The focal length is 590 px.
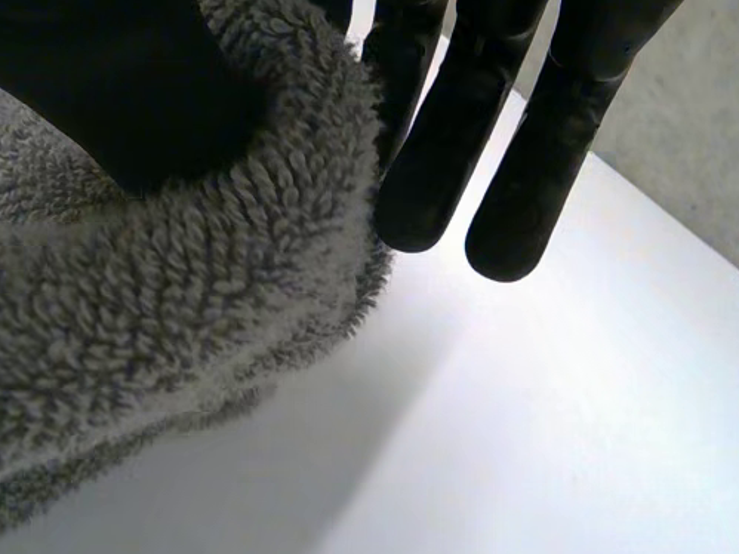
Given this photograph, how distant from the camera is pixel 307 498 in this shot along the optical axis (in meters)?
0.184

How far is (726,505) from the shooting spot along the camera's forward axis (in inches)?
11.67

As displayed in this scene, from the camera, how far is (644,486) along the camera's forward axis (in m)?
0.273

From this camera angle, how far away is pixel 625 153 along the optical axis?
580 millimetres

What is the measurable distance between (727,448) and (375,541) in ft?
0.790

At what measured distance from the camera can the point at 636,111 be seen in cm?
56.2

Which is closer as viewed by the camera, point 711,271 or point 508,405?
point 508,405

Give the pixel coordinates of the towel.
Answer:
[82, 316]

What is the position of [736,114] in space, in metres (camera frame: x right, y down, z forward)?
(0.319, -0.142, 0.526)

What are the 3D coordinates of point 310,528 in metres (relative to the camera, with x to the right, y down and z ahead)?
(-0.018, 0.076, 0.178)

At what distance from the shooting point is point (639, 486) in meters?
0.270

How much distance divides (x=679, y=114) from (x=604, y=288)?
25.6 cm

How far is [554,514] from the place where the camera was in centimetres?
23.4

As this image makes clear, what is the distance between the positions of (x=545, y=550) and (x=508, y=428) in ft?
0.156

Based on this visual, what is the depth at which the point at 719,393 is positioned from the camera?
0.370m

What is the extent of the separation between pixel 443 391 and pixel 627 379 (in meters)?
0.133

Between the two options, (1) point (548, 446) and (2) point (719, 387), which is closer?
(1) point (548, 446)

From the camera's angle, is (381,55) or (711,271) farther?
(711,271)
